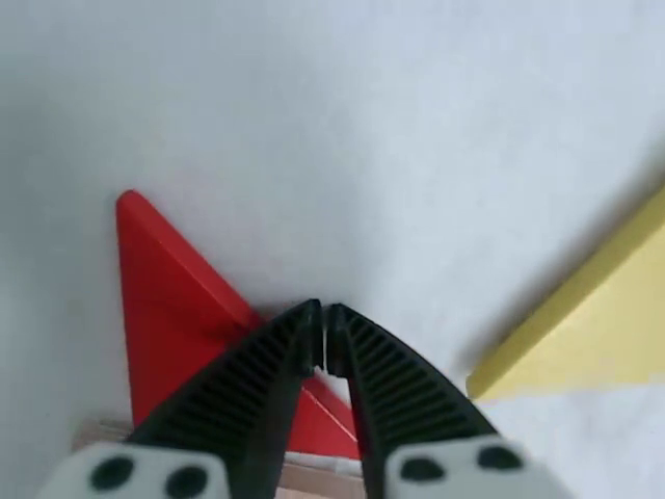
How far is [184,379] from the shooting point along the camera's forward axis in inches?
5.26

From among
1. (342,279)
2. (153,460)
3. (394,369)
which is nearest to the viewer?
(153,460)

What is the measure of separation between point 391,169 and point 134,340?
8.4 cm

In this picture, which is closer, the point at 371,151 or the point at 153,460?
the point at 153,460

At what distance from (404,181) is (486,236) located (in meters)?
0.025

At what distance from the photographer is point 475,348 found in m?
0.131

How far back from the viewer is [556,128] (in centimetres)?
10.3

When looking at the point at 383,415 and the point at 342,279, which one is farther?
the point at 342,279

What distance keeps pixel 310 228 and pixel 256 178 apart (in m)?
0.018

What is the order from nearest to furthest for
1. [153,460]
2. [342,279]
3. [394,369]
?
[153,460] < [394,369] < [342,279]

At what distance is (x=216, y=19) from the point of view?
3.92 inches

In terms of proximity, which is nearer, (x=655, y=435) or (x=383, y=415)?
(x=383, y=415)

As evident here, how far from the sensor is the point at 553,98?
0.100 m

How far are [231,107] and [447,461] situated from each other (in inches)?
3.26

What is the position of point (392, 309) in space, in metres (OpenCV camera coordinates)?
(0.017, 0.018, 0.126)

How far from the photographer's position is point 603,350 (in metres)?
0.123

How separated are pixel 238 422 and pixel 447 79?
0.079m

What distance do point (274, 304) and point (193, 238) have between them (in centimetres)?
2.8

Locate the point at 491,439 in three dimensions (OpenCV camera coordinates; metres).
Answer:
(0.027, 0.032, 0.077)

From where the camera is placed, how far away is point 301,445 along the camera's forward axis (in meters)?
0.145

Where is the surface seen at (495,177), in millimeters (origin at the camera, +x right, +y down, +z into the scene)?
(39, -15, 108)

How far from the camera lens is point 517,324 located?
12.8 cm

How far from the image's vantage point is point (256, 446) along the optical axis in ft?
0.272
